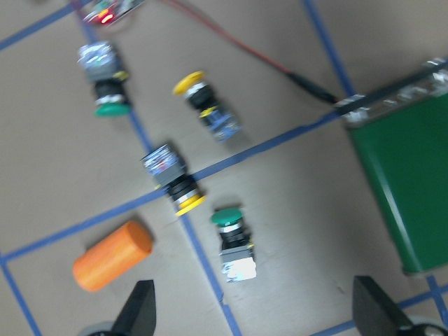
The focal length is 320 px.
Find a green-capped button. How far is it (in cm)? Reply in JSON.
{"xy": [226, 217], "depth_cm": 35.9}
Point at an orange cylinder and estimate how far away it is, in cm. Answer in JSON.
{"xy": [128, 245], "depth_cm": 35.3}
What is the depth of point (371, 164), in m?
0.305
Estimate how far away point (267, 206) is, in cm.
38.6
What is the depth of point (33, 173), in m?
0.398
